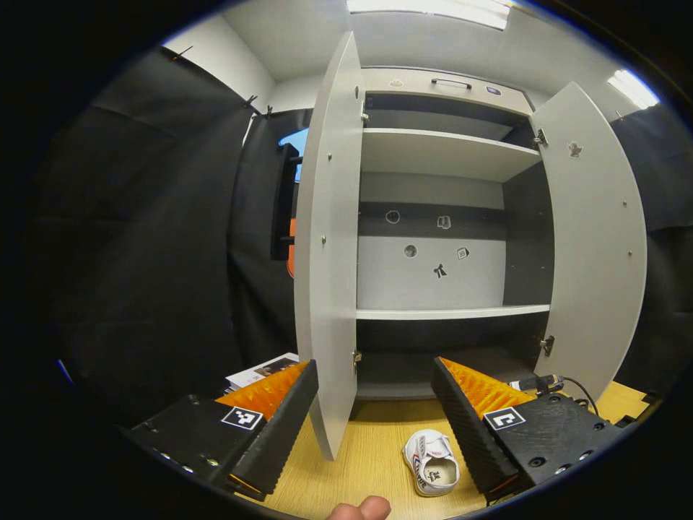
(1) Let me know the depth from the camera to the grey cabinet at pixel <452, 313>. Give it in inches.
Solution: Roughly 14.7 inches from the viewpoint.
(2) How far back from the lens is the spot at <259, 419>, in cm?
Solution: Looks like 6.7 centimetres.
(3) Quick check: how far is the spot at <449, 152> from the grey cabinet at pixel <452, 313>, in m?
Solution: Straight line: 0.444 metres.
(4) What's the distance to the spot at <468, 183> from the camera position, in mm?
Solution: Depth: 626 millimetres.
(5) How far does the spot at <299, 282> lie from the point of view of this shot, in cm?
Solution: Its depth is about 18.8 centimetres.
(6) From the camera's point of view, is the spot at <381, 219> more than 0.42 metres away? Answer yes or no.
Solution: Yes.
